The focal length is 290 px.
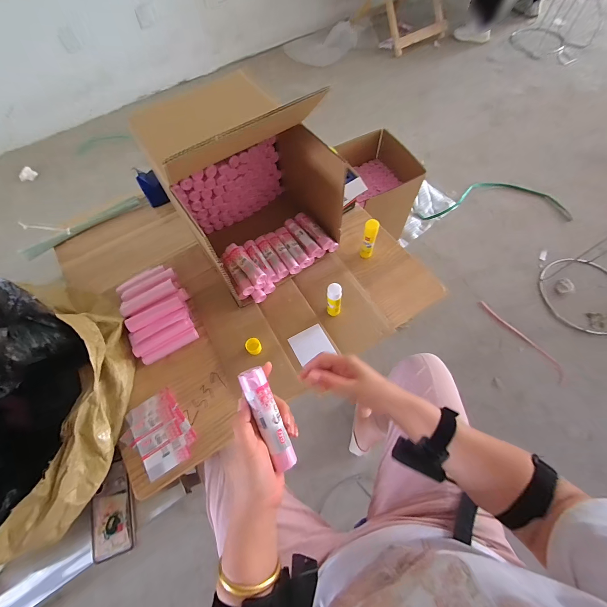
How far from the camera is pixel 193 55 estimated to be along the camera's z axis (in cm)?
200.2

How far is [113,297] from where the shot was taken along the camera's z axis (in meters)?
0.73

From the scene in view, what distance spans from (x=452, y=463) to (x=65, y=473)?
23.49 inches

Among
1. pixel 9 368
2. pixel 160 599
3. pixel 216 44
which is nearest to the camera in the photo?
pixel 9 368

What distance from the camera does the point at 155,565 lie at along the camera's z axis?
1.03 meters

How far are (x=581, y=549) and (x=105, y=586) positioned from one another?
4.580ft

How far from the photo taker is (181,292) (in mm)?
664

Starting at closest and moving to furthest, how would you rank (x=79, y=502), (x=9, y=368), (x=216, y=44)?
(x=9, y=368) → (x=79, y=502) → (x=216, y=44)

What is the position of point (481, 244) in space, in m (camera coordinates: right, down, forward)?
(0.901, -0.297, 1.448)

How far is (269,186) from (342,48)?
6.660 ft

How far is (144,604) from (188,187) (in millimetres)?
1373

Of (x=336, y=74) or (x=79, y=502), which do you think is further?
(x=336, y=74)

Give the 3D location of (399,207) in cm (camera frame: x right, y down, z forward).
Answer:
(40.8, -40.8, 122.0)

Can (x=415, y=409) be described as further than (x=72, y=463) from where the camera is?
No

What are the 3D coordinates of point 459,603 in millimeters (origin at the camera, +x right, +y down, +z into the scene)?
(119, 228, 218)

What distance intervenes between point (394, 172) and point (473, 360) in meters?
0.82

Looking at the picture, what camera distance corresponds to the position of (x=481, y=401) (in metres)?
1.02

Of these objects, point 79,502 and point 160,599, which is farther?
point 160,599

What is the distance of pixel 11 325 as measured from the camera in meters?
0.46

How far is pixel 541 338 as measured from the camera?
47.73 inches

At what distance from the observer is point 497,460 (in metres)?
0.35

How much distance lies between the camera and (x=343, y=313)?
0.69 metres

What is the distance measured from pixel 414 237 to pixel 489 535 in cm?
120.1
